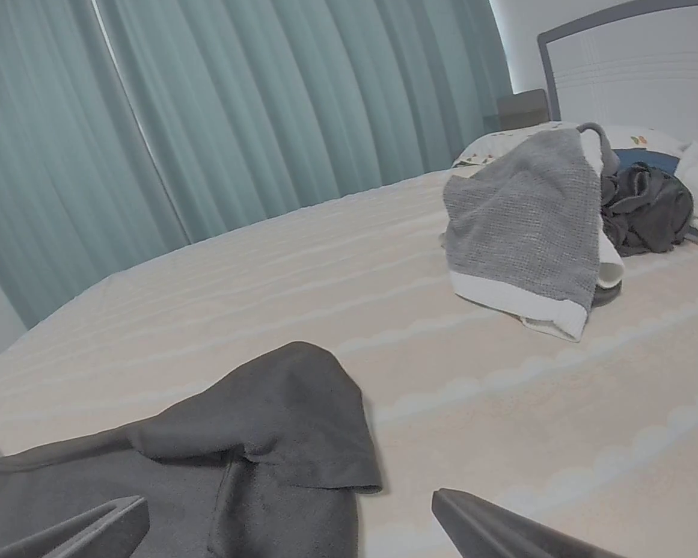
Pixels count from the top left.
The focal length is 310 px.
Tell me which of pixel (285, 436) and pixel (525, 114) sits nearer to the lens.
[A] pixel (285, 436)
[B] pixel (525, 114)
A
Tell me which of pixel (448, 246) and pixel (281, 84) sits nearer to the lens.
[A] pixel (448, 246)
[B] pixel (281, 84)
A
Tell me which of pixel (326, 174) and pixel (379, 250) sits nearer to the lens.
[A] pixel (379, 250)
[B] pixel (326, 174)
A
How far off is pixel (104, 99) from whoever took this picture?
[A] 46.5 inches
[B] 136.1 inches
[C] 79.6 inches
A
